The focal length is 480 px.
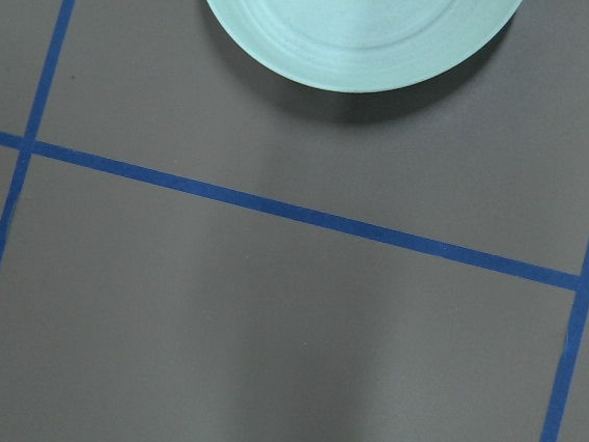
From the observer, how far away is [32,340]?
14.13 inches

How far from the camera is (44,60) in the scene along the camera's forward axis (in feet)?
1.200

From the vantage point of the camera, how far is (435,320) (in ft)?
1.047

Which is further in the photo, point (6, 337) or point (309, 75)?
point (6, 337)

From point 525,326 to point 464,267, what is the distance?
0.054 metres

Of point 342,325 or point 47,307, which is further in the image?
point 47,307

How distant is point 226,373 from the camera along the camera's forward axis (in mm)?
338

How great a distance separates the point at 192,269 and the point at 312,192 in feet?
0.334

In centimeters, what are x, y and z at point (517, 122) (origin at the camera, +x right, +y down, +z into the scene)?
(15.0, -6.6, 31.5)

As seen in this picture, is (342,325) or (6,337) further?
(6,337)

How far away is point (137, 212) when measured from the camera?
0.351m

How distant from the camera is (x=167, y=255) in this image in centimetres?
34.7

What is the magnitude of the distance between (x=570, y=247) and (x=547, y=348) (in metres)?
0.068

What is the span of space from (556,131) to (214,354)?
0.278 meters

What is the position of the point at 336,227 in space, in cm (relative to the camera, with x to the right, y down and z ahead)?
(2.9, 0.5, 33.0)

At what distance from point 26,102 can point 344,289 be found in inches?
10.90

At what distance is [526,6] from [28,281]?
40.4 cm

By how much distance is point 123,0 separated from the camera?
0.359 meters

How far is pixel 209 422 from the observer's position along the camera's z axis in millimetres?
338

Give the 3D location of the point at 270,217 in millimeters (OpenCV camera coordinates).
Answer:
(-17, -3, 337)

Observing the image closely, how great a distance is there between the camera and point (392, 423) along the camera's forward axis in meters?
0.321
